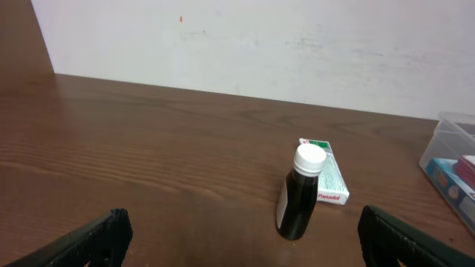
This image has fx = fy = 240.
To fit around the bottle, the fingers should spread 35 mm.
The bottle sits 247 mm from the camera.
